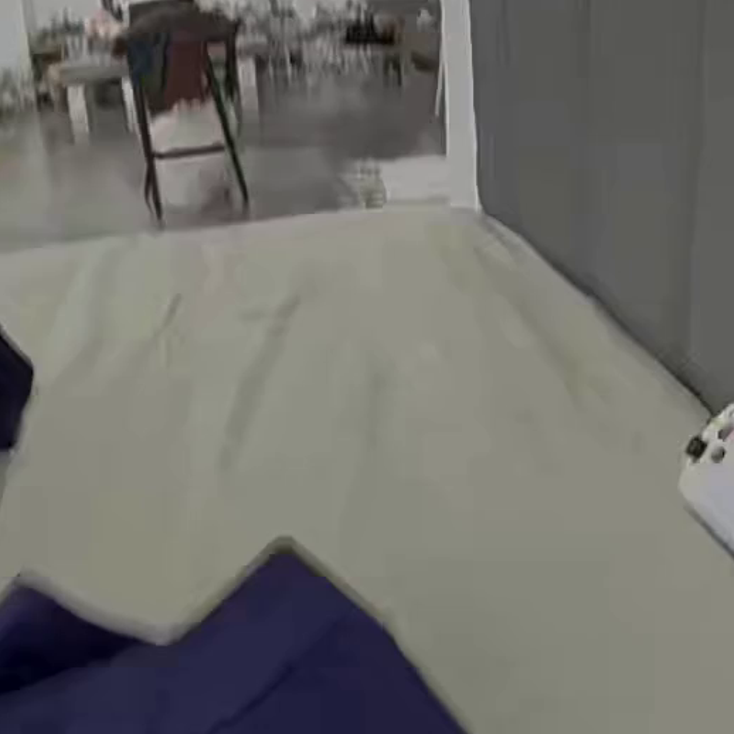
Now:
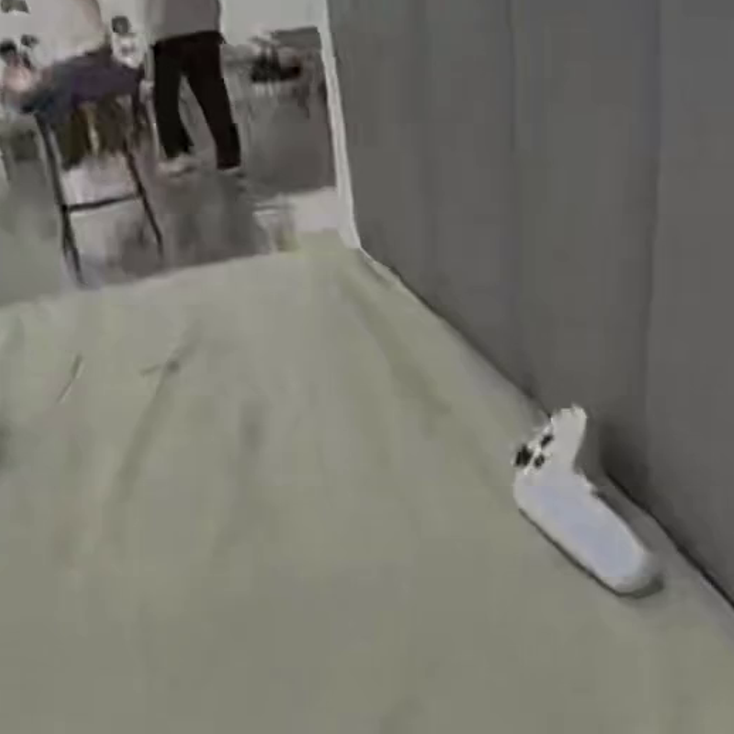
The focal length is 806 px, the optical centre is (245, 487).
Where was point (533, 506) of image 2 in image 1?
[704, 505]
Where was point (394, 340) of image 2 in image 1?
[529, 307]
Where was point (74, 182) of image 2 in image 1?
[162, 129]
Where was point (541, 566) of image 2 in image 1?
[714, 571]
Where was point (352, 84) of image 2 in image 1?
[484, 38]
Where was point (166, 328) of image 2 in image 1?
[273, 274]
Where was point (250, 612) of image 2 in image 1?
[387, 596]
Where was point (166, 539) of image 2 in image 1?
[286, 501]
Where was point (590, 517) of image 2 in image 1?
out of view
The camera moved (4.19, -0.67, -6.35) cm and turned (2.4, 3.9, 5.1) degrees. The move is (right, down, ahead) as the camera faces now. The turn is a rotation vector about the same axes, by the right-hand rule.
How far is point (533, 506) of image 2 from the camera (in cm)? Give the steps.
In image 1: (704, 505)
Lens distortion: too large to triangulate
Depth ≈ 44.1 cm
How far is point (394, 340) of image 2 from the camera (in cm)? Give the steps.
In image 1: (529, 307)
Lens distortion: too large to triangulate
Depth ≈ 70.0 cm
